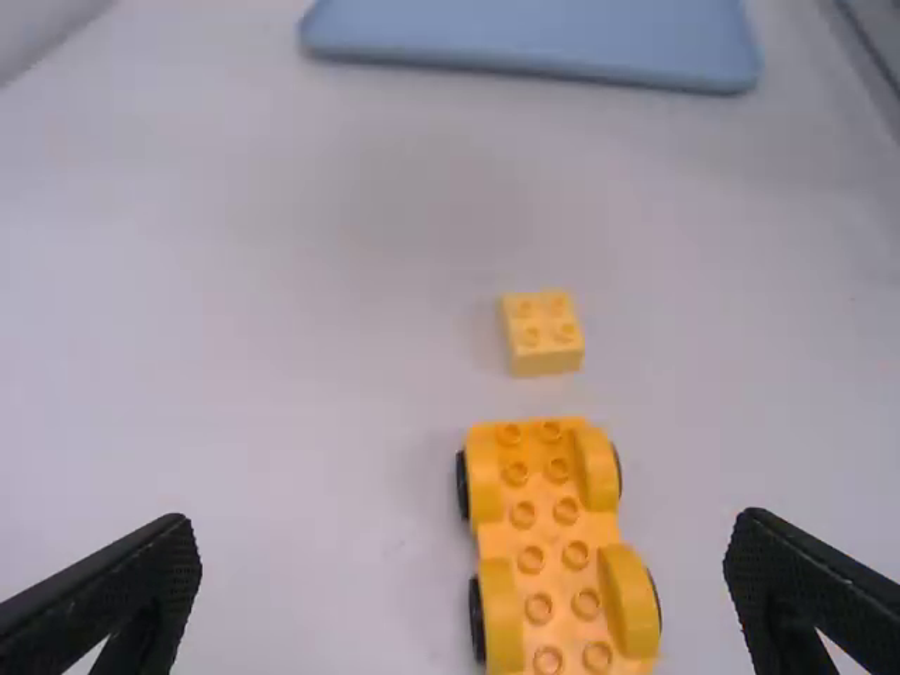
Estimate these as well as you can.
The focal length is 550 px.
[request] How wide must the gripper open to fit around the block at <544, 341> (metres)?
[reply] 0.034 metres
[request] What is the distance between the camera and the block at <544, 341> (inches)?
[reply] 9.9 inches
